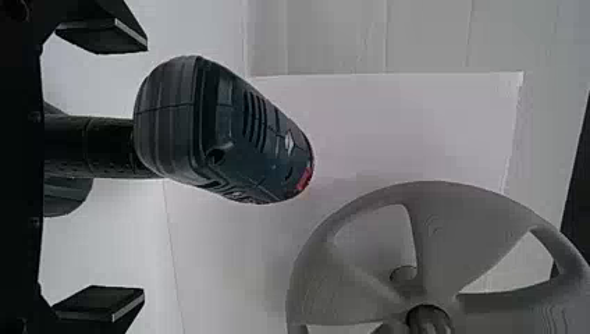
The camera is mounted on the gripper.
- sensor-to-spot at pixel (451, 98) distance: 32.4 cm
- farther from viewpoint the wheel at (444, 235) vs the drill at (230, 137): The wheel
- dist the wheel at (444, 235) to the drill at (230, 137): 23.5 cm
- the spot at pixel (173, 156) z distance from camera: 9.1 cm
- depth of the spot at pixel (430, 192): 26.5 cm
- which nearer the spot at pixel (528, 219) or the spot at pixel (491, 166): The spot at pixel (528, 219)
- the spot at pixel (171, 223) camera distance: 37.3 cm
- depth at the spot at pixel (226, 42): 65.8 cm
